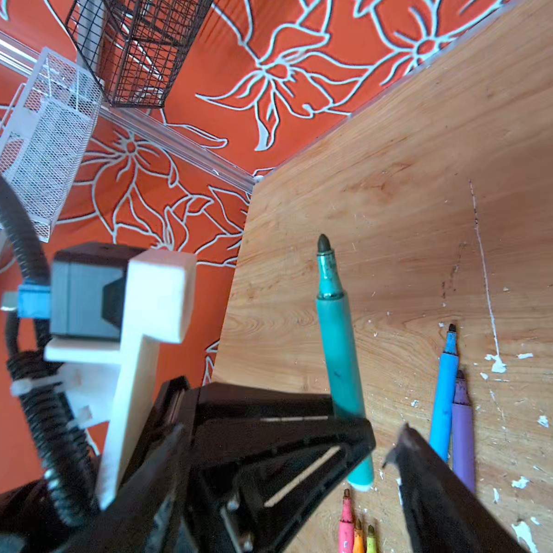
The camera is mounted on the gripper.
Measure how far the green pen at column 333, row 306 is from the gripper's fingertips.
I'd put it at 57 mm.
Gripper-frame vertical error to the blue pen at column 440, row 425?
For the arm to point straight at the blue pen at column 440, row 425, its up/down shift in the gripper frame is 143 mm down.
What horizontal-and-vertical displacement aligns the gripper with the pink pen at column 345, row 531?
The move is 53 mm to the right and 265 mm down.
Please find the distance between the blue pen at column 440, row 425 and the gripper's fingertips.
Something like 224 mm.
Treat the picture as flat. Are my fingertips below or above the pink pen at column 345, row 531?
In the picture, the fingertips are above the pink pen at column 345, row 531.
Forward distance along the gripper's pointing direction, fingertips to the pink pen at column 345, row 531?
About 100 mm.
